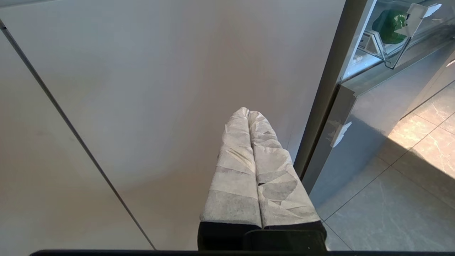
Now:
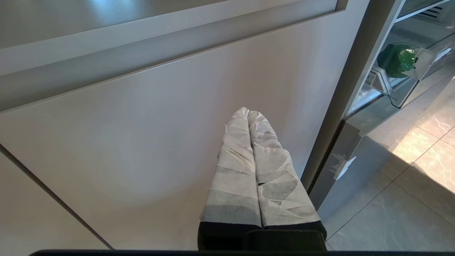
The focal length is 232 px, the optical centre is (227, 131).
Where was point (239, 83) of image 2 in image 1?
[234, 18]
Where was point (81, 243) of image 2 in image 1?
[84, 170]
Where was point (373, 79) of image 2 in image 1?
[367, 42]
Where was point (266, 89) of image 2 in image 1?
[261, 30]
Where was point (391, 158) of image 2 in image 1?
[389, 144]
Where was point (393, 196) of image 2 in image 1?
[391, 179]
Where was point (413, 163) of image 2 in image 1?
[411, 148]
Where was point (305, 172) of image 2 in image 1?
[302, 144]
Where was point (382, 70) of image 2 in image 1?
[376, 32]
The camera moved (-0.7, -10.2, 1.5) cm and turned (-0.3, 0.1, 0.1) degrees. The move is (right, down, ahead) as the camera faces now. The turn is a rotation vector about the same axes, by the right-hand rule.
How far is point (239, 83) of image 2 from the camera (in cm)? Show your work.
In image 1: (234, 18)
Lens distortion: small
Corrected for the turn = (234, 18) rotated by (0.3, -0.1, -0.1) degrees = (233, 16)
Parallax in y = 16 - 83 = -67 px
Pixels from centre = 16 - 131 = -115 px
Depth = (focal length * move down - pixels from centre * move ahead) / parallax = (232 * (-10.2) - (-115) * 1.5) / (-67) = (-2366.4 - (-172.5)) / (-67) = -2193.9 / (-67) = 32.7 cm
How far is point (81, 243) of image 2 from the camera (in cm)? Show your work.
In image 1: (84, 170)
Lens distortion: small
Corrected for the turn = (84, 170) rotated by (0.3, -0.1, -0.1) degrees = (84, 169)
Parallax in y = 169 - 243 = -74 px
Pixels from centre = 169 - 131 = 38 px
Depth = (focal length * move down - pixels from centre * move ahead) / parallax = (232 * (-10.2) - 38 * 1.5) / (-74) = (-2366.4 - 57) / (-74) = -2423.4 / (-74) = 32.7 cm
